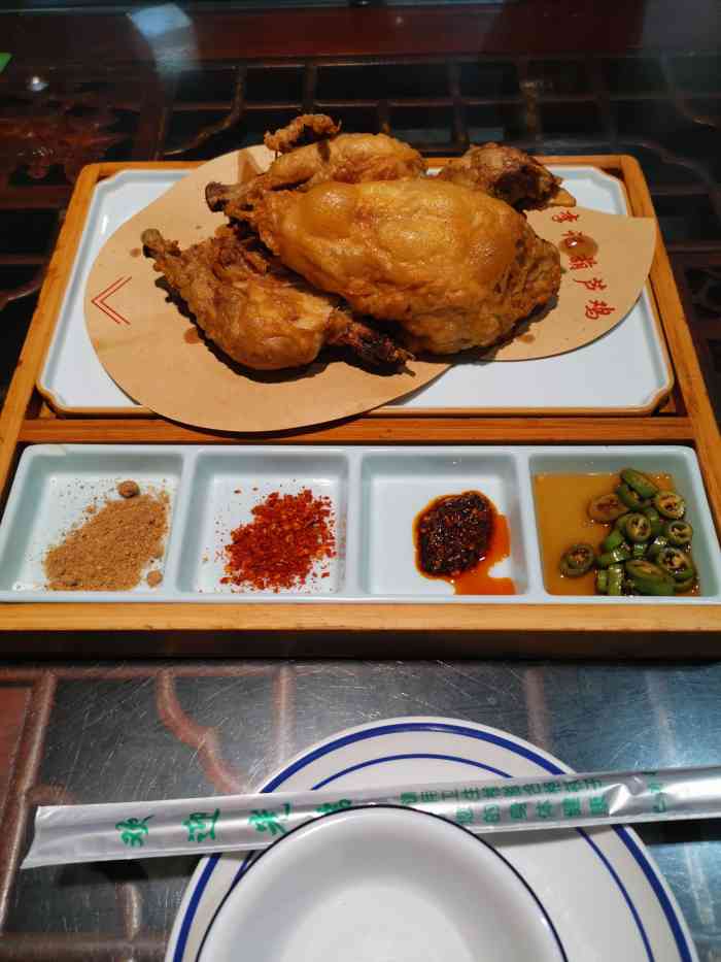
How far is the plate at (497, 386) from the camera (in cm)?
43.6
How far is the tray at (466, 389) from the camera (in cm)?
43.6
